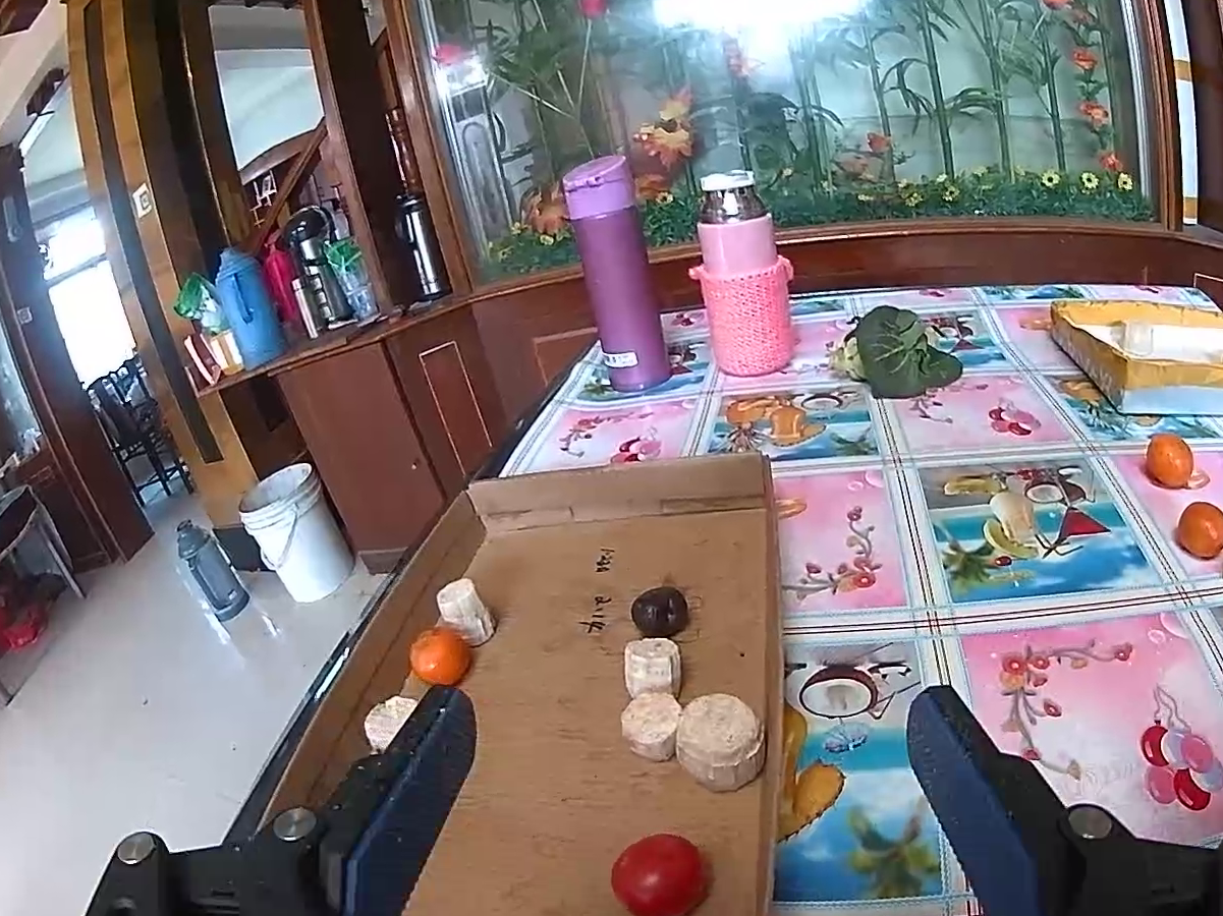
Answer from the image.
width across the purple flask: 0.060 m
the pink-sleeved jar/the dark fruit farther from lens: the pink-sleeved jar
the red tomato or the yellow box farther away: the yellow box
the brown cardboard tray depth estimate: 0.210 m
